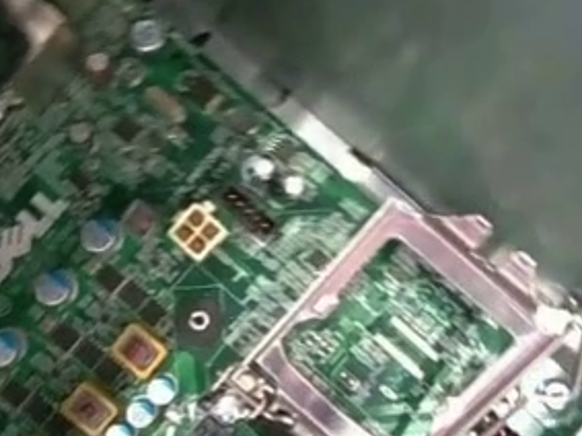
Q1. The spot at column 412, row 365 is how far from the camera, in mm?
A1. 201mm

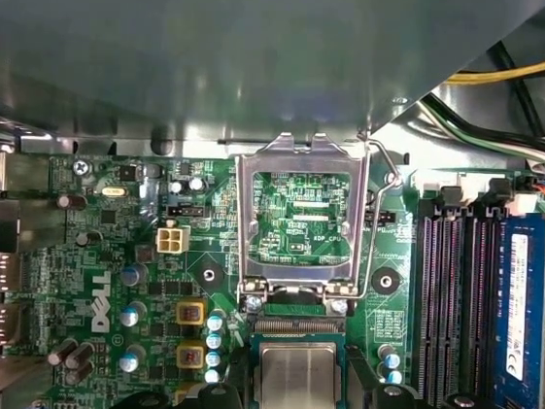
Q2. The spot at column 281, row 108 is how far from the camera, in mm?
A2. 109mm

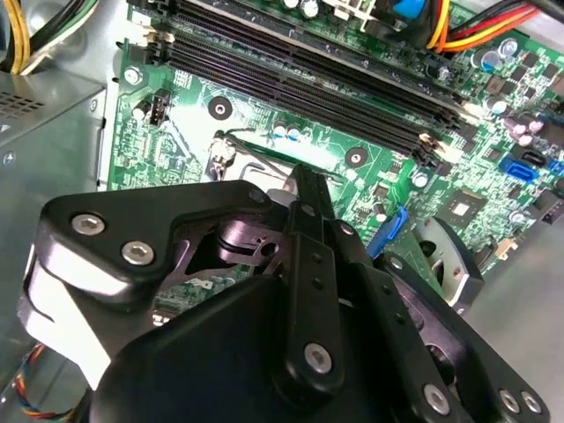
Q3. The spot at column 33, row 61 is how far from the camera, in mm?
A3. 152mm

